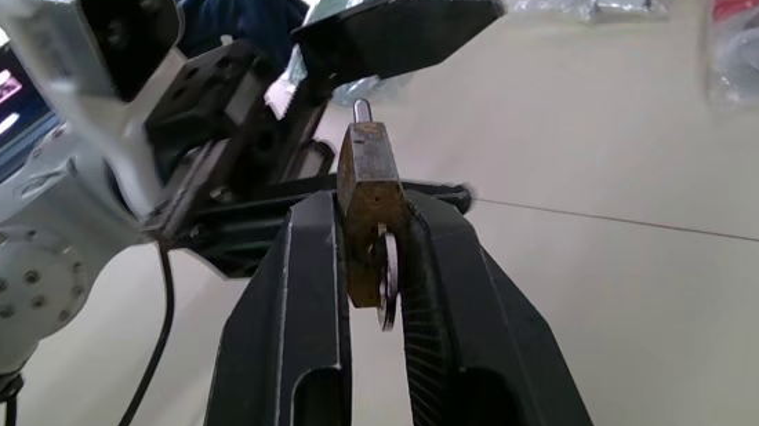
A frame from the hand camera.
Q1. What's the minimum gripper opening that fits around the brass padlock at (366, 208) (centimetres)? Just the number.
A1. 1.1

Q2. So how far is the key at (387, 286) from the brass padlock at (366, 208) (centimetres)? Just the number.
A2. 1.3

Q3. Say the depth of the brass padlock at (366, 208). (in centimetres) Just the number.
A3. 8.6

